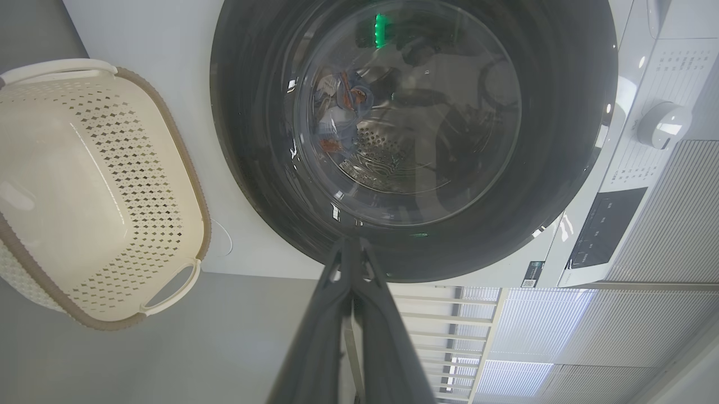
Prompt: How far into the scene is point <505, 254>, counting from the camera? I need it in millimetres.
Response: 384

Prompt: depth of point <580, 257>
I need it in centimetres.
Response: 42.1

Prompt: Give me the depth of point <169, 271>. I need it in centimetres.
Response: 41.0

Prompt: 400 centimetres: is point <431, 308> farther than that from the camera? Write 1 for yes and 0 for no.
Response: 0

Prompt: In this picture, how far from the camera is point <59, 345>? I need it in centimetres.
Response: 33.8

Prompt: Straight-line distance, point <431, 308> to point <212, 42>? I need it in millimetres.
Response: 1740

